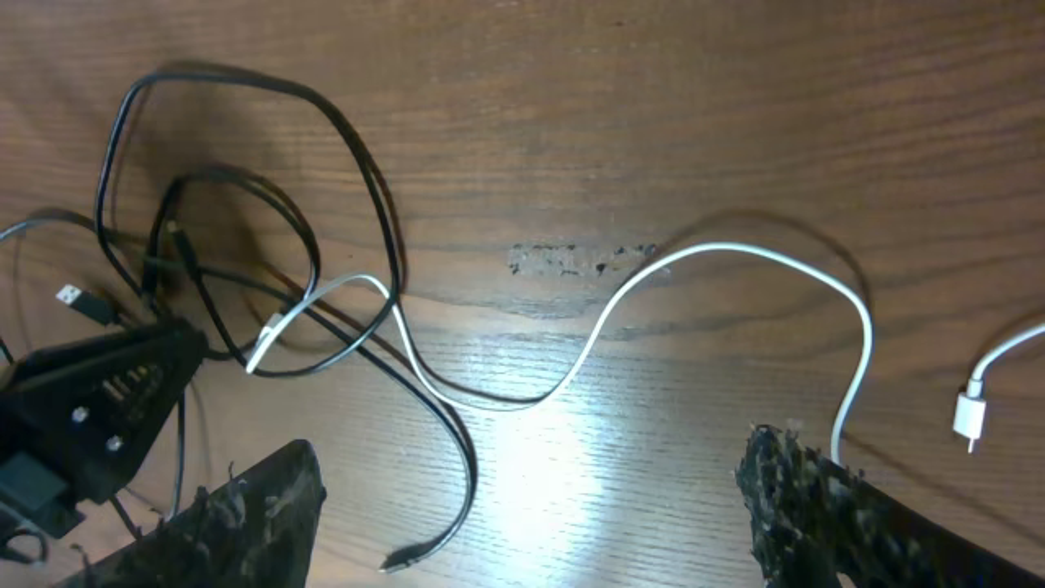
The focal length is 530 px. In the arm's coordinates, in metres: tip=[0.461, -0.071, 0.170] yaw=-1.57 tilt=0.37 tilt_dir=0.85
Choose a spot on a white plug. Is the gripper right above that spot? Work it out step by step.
White plug: pixel (970, 410)
Going straight down, the gripper lands at: (621, 298)
Gap right in the image ≈ 0.149 m
Gap up in the image ≈ -0.039 m
Image right, in the arm's axes = (cos(yaw), sin(yaw)) = (cos(-1.57), sin(-1.57)) = (0.001, -1.000)
Image up, in the arm's axes = (-sin(yaw), cos(yaw)) = (1.000, 0.001)
Move = gap right · image right + gap up · image up = 0.149 · (0.001, -1.000) + (-0.039) · (1.000, 0.001) = (-0.039, -0.149) m
Target = tip + move = (0.461, -0.071) + (-0.039, -0.149) = (0.422, -0.220) m
Distance to move = √((-0.039)² + (-0.149)²) = 0.154 m
Lined up (within 0.02 m)? 0.154 ≥ 0.02, so no
